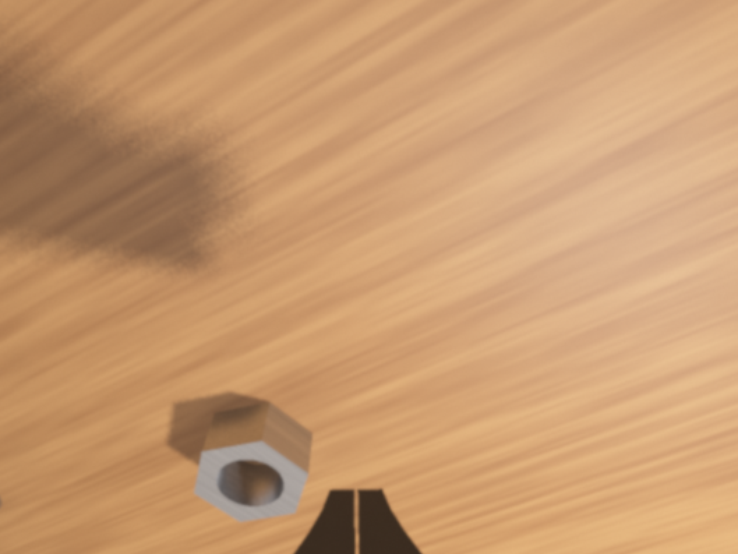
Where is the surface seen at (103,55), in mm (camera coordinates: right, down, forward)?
(-72, -60, 156)

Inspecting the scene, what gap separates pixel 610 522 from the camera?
249 mm

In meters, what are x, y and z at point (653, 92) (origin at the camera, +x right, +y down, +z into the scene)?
(0.077, -0.050, 0.163)

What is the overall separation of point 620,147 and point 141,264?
0.151 meters

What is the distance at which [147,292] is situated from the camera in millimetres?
192

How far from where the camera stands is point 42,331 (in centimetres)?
20.0

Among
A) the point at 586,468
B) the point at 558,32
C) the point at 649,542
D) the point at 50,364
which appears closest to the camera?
the point at 558,32

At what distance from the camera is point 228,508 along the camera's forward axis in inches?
8.45

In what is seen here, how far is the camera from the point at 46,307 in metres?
0.195

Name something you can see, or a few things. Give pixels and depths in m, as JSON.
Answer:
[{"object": "nut", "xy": [250, 480], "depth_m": 0.224}]

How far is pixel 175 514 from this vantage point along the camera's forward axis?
24.6 cm

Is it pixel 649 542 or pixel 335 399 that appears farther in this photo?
pixel 649 542

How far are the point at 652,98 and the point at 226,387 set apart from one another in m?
0.165

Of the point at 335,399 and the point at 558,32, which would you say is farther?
the point at 335,399

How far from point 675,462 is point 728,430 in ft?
0.075

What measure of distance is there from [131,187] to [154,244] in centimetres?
1.9

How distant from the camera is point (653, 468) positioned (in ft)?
0.766

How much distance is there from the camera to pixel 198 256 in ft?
0.609
